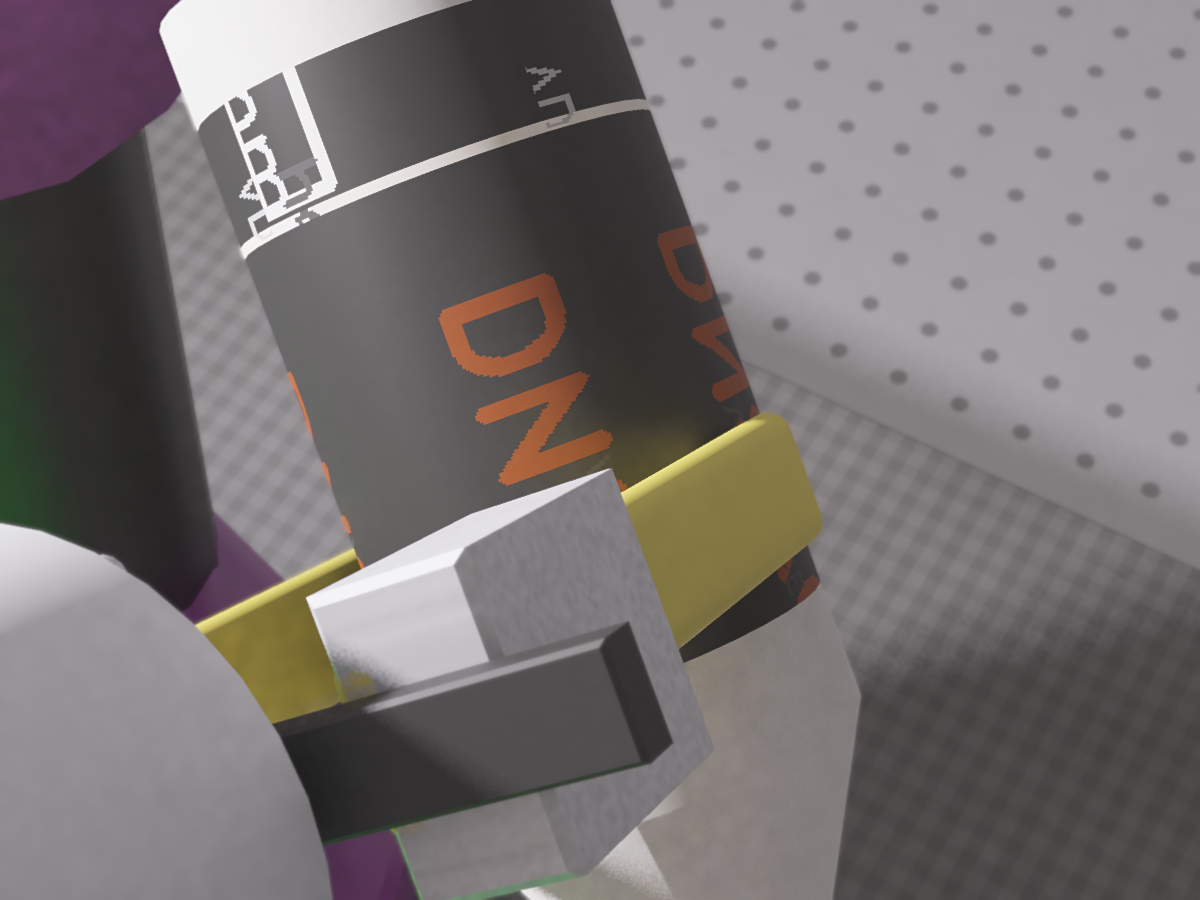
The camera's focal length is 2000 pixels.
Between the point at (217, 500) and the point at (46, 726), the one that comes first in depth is the point at (46, 726).
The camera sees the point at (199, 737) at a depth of 16 cm.
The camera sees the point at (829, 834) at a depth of 28 cm.
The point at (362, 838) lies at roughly 64 cm from the camera.
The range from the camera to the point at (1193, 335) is 157 cm.
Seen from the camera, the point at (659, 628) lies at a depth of 20 cm.
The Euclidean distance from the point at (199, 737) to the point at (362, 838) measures 49 cm.
